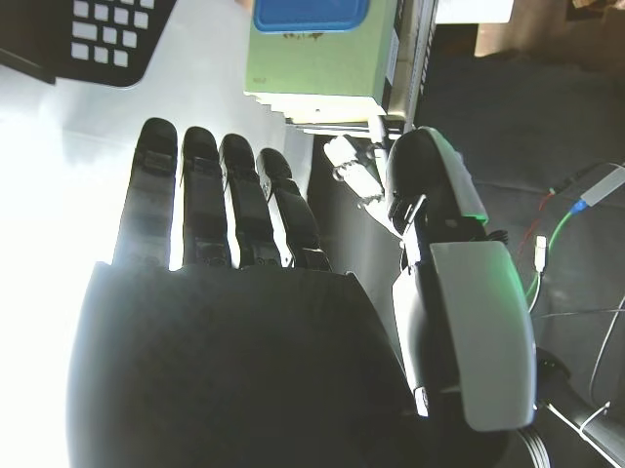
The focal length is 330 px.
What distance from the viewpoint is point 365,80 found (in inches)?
10.42
